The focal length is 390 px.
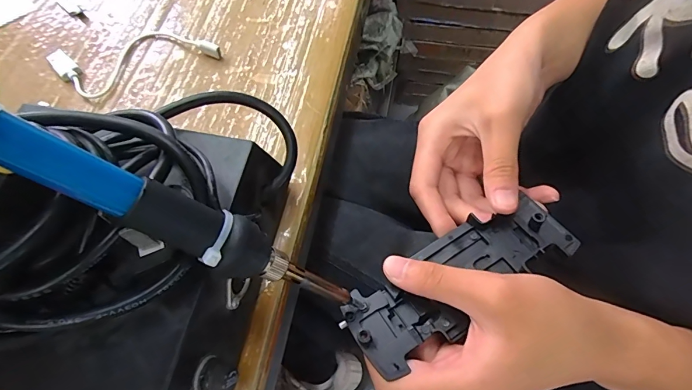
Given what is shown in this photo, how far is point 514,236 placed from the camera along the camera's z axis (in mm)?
212

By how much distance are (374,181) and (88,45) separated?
10.85 inches

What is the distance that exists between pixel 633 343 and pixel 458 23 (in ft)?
3.095

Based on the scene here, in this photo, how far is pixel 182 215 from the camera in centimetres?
13.6

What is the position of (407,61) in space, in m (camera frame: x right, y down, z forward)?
(0.173, -0.376, 1.086)

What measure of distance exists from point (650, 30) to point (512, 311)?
19.1 centimetres

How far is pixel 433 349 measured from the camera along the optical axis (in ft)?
0.622

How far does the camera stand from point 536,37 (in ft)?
0.776

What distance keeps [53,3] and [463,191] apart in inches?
13.56

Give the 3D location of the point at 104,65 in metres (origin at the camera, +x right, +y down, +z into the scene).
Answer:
(-0.175, -0.094, 0.280)

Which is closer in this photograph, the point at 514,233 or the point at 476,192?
the point at 514,233

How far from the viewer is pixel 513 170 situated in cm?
21.0

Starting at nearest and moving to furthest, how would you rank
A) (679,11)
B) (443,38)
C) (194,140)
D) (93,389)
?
1. (93,389)
2. (194,140)
3. (679,11)
4. (443,38)

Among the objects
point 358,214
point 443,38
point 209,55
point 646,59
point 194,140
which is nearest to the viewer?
point 194,140

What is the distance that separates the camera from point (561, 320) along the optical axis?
0.559 ft

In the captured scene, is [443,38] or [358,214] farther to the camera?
[443,38]

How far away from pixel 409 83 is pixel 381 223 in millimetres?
883

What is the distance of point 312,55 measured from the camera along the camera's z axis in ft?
0.903

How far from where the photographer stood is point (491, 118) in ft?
0.697

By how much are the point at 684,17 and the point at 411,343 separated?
228mm

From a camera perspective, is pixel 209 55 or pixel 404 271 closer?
pixel 404 271

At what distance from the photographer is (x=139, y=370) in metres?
0.141

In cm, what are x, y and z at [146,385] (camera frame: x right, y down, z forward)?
(-7.1, 6.8, 13.8)
